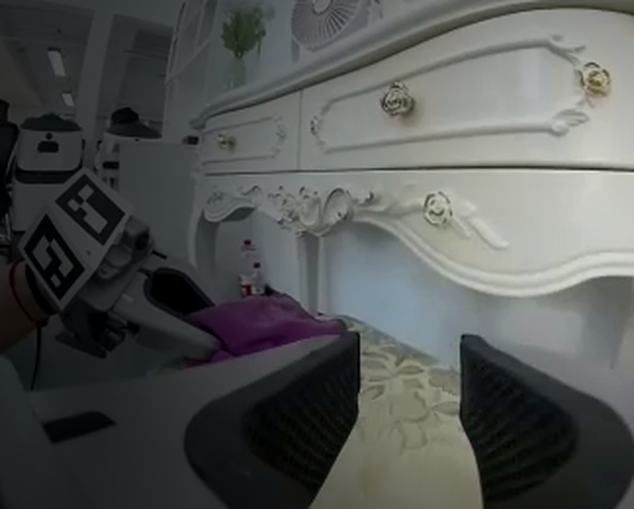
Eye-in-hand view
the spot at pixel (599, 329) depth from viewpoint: 43 cm.
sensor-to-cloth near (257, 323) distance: 28 cm.
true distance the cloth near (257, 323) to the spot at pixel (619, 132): 33 cm.
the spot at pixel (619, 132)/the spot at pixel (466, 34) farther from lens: The spot at pixel (466, 34).
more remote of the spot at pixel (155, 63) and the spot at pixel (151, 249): The spot at pixel (155, 63).
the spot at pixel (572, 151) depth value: 14 cm.
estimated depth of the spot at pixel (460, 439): 17 cm.
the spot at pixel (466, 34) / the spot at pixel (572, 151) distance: 13 cm.
